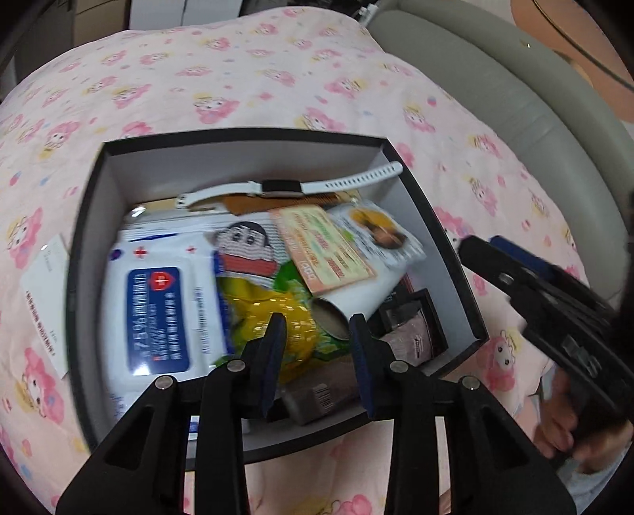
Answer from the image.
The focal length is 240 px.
What's the camera depth reading for point (232, 113)? Tell me briefly.
Answer:
The distance from the camera to point (232, 113) is 33.2 cm.
Can you tell how far point (182, 355) is from the camera? Tell me briefly.
Answer:
Along the camera's viewing axis, point (182, 355) is 12.9 cm out.
Find the depth of point (489, 174). Tell me briefly.
Answer:
Looking through the camera, point (489, 174) is about 39.9 cm away.
